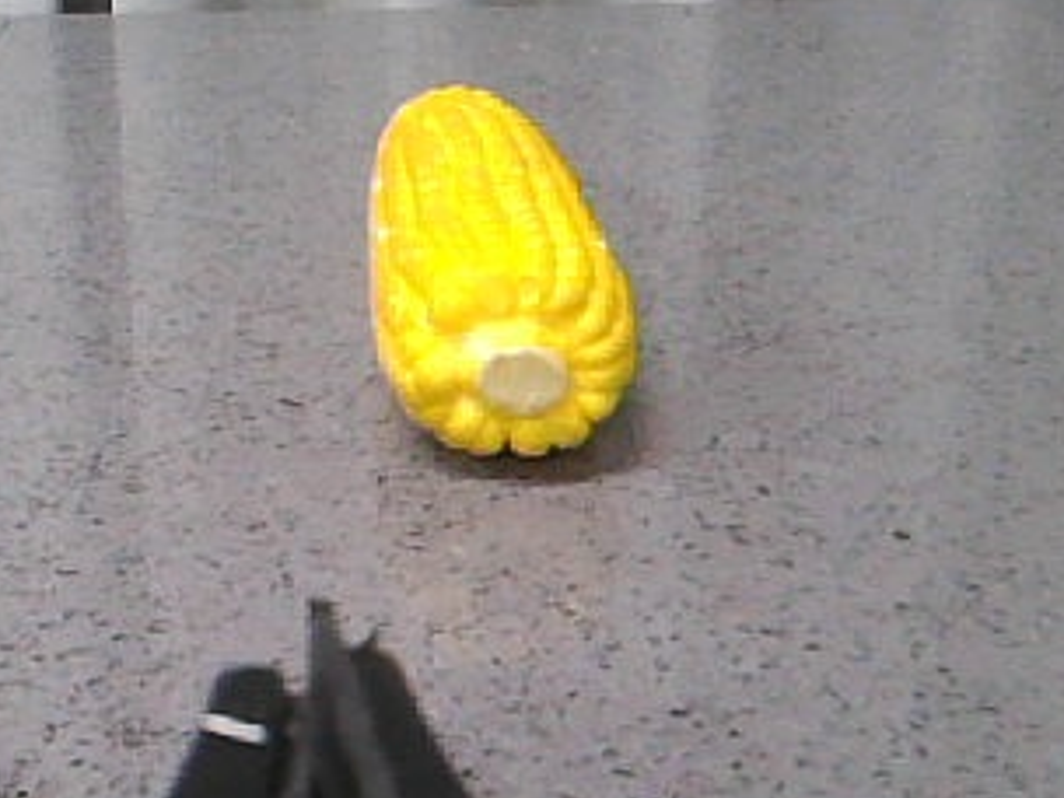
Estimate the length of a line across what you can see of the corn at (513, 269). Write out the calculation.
True size ≈ 5.0 cm
Endpoints: (373, 279), (621, 262)
Apparent size = √((621 − 373)² + (279 − 262)²) = 249 px
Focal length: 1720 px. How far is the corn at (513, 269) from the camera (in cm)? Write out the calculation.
Distance from the camera = focal length × true size / apparent size = 1720 × 5.0 / 249 = 34.5 cm
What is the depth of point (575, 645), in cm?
28.9
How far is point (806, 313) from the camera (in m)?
0.411
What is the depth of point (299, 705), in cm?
10.6
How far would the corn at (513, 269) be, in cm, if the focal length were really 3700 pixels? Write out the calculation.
Distance from the camera = focal length × true size / apparent size = 3700 × 5.0 / 249 = 74.3 cm
